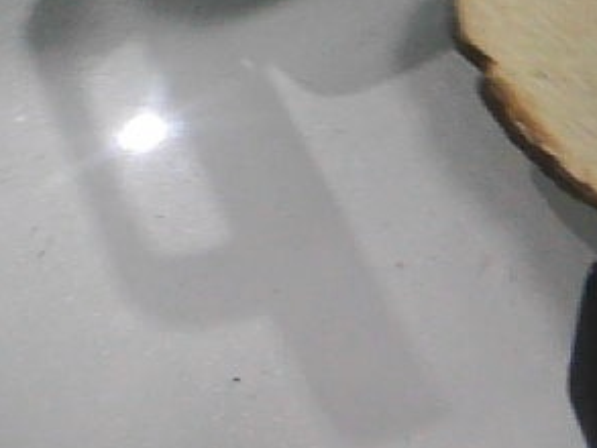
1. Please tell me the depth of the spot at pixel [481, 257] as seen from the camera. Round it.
About 0.33 meters.
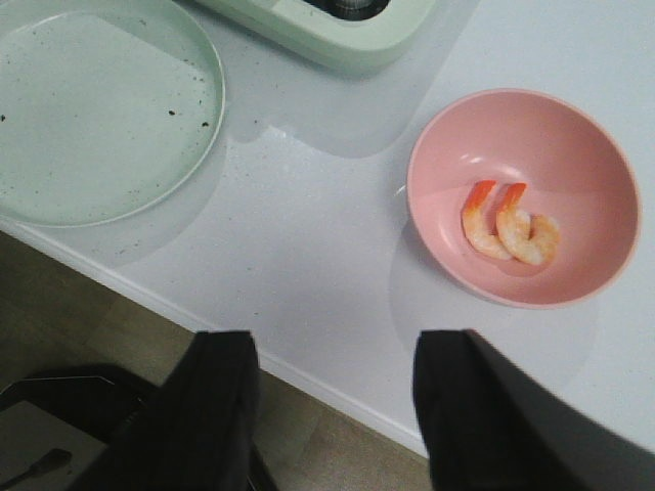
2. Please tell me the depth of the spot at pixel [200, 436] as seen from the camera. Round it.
About 0.08 meters.
